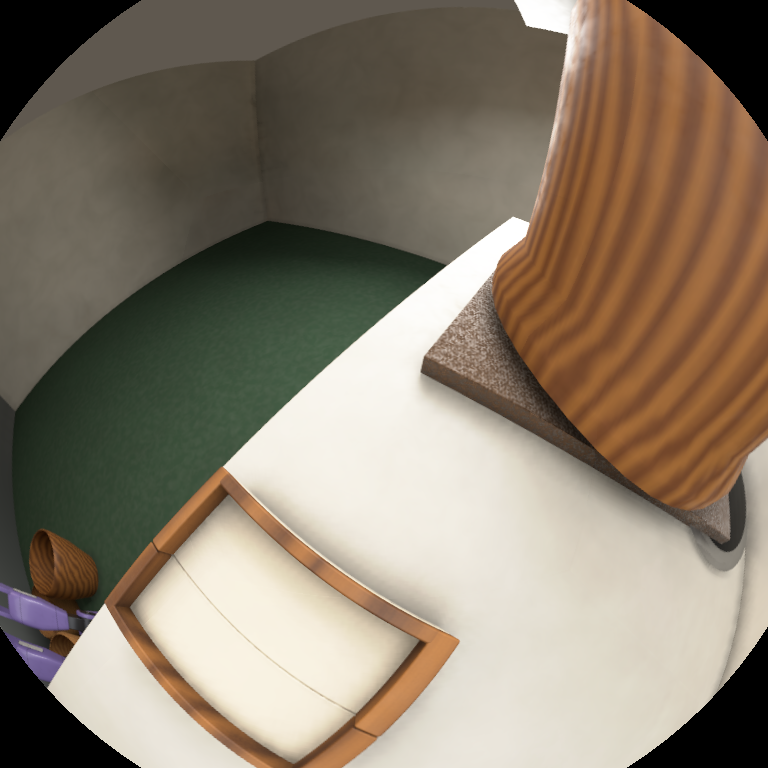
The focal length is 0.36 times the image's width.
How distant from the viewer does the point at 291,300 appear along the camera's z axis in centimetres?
202.2

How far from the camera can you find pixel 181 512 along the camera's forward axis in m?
0.157

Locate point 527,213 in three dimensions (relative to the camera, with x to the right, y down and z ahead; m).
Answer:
(1.184, -1.407, 1.738)

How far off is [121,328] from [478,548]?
3269mm

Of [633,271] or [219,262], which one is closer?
[633,271]

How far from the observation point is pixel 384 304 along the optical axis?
201.7cm

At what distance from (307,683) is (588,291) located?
40.1cm

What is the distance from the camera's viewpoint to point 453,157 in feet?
5.676

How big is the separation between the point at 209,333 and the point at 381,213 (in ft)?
6.803

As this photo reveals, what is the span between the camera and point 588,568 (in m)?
0.181

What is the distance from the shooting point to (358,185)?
240.4cm

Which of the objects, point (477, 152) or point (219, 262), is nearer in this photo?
point (477, 152)

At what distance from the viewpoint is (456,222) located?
2.169 meters

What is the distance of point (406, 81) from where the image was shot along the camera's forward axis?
4.352ft

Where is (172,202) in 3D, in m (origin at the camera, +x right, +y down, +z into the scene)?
(-2.579, -2.213, 2.098)

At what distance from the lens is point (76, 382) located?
136.8 centimetres

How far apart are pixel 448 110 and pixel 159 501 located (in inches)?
131.96

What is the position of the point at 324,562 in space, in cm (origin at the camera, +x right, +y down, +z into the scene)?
(-3.9, 11.8, 15.1)

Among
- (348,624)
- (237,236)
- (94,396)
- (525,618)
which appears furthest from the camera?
(237,236)

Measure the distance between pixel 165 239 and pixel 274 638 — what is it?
3962mm

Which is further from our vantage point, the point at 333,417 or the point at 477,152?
the point at 477,152

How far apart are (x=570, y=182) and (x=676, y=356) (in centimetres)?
19.7

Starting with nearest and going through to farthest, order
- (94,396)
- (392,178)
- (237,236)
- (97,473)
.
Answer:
(97,473), (94,396), (392,178), (237,236)
